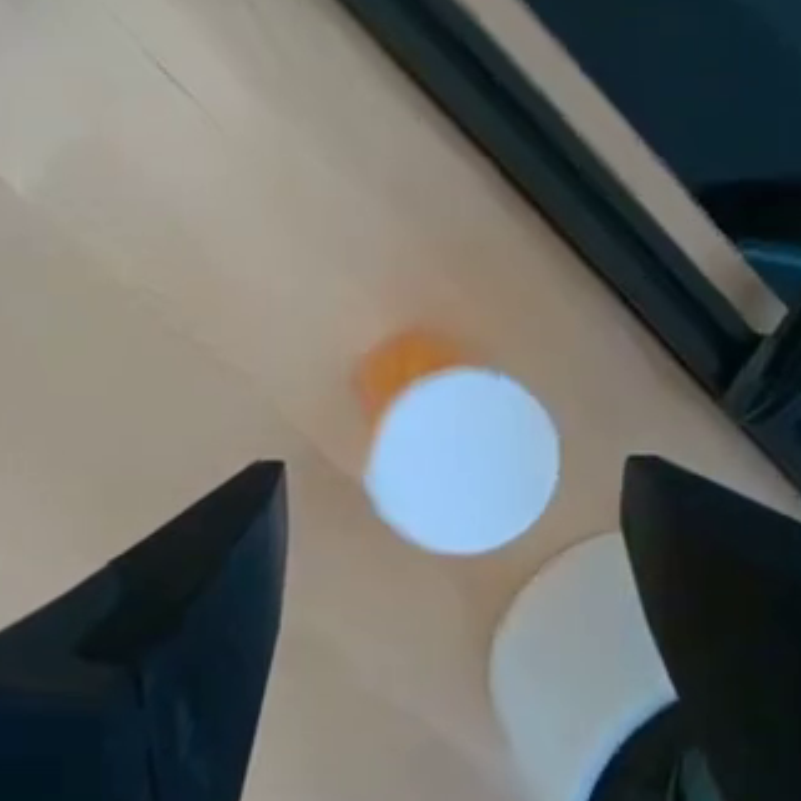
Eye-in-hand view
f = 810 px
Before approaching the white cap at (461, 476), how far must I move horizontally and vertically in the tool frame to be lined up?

0.9 cm to the right and 3.9 cm down

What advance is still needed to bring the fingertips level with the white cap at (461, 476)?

about 7.6 cm

